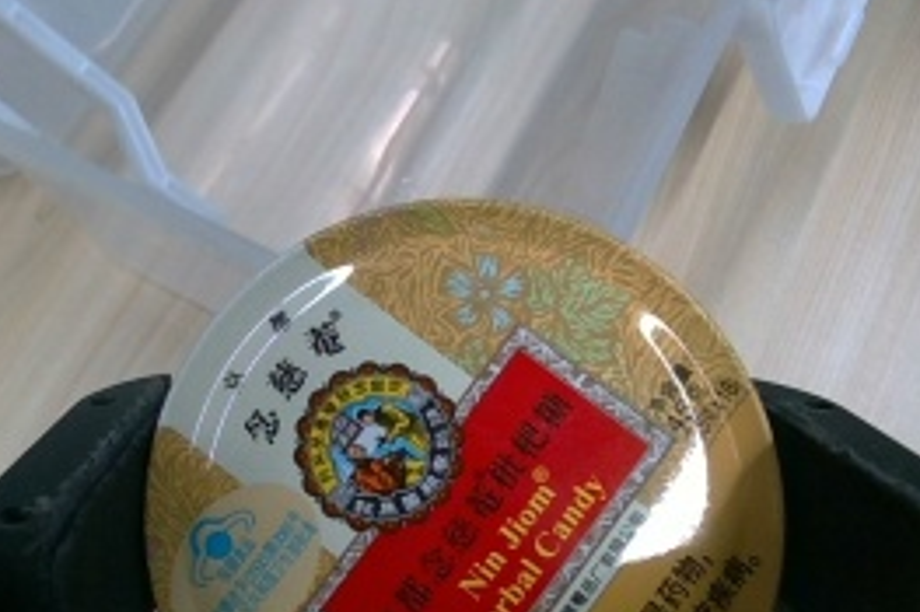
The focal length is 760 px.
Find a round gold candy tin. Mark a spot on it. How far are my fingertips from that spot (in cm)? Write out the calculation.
Where the fingertips would meet: pixel (450, 417), depth ≈ 11.2 cm
Round gold candy tin: pixel (466, 505), depth ≈ 7.9 cm
Forward = object depth - fingertip depth = 7.9 - 11.2 = -3.3 cm
Right of the fingertips ≈ -0.1 cm
Down from the fingertips ≈ 0.7 cm
Straight-line distance = √(forward² + right² + down²) = √((-3.3)² + (-0.1)² + 0.7²) = 3.4 cm
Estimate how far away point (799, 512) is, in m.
0.084
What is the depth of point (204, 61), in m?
0.304
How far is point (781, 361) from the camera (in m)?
0.255
